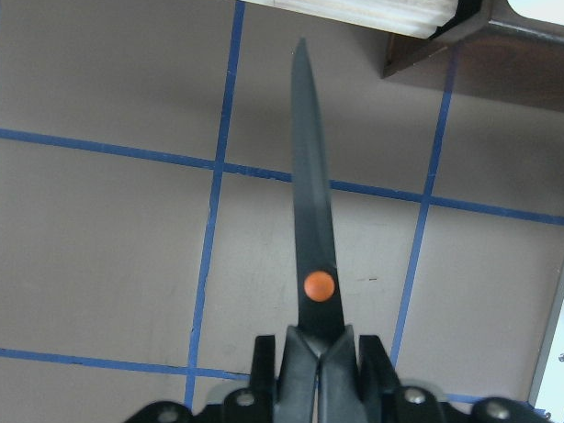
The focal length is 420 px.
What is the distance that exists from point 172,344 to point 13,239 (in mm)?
206

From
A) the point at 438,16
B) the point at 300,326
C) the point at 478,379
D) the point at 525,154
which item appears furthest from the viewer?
the point at 478,379

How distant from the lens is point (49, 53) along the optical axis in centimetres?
42.9

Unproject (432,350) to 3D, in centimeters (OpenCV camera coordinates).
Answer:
(18.4, 17.1, 52.0)

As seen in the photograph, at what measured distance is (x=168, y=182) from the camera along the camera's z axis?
1.510 feet

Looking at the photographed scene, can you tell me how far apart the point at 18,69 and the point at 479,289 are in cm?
56.4

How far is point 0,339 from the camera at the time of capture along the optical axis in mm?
472

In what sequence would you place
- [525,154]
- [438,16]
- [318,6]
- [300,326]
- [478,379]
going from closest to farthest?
[300,326] → [438,16] → [318,6] → [525,154] → [478,379]

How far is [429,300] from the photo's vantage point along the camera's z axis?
1.669 ft

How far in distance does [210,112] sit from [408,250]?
27.3 cm

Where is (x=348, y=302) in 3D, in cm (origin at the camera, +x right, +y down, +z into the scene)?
(7.8, 10.7, 50.0)

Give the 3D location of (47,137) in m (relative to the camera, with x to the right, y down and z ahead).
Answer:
(-0.244, -0.077, 0.442)

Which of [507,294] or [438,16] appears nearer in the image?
[438,16]

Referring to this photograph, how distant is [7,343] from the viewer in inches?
18.63

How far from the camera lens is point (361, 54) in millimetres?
456

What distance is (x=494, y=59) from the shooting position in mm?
320

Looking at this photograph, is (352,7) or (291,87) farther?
(352,7)

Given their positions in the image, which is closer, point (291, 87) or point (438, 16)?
point (291, 87)

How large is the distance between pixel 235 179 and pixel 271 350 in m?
0.34

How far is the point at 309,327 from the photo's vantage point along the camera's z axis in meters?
0.15

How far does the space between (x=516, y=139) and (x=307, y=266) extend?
0.44 m

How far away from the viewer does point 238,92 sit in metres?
0.45

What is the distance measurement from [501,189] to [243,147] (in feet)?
1.00
